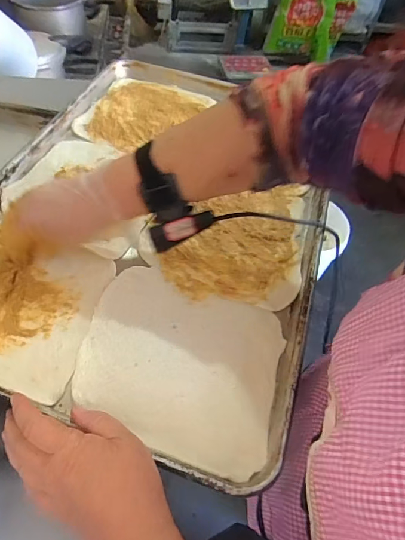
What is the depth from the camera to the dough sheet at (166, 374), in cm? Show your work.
Edges: (82, 340), (271, 410)
Actual size parallel to the image plane ≈ 19.6 cm
Apparent size = sqrt((271 - 82)^2 + (410 - 340)^2) = 202 px
Focal length ≈ 390 px
Depth = focal length * actual size / apparent size = 390 * 19.6 / 202 = 37.8 cm
